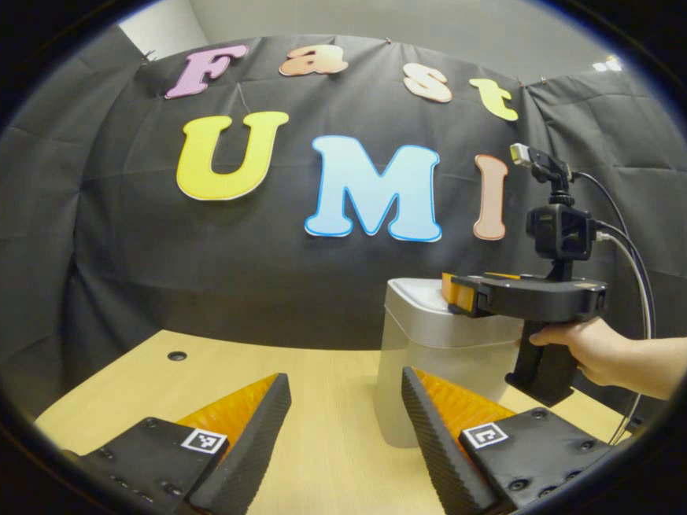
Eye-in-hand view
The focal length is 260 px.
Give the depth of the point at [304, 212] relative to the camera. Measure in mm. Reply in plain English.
Relative to the camera, the point at [304, 212] sits at a depth of 735 millimeters.
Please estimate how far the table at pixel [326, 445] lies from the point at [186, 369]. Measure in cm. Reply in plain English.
The vector from the table at pixel [326, 445] to the point at [186, 369] has a length of 43.6 centimeters.
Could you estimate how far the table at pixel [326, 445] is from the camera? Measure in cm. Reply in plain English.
The distance from the camera to the table at pixel [326, 445] is 34.6 centimeters.
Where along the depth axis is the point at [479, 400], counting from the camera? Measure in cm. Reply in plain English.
The range from the camera to the point at [479, 400] is 9.3 centimeters.
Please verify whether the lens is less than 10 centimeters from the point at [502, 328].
No.
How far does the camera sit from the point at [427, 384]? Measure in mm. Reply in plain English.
The distance between the lens and the point at [427, 384] is 121 millimeters.
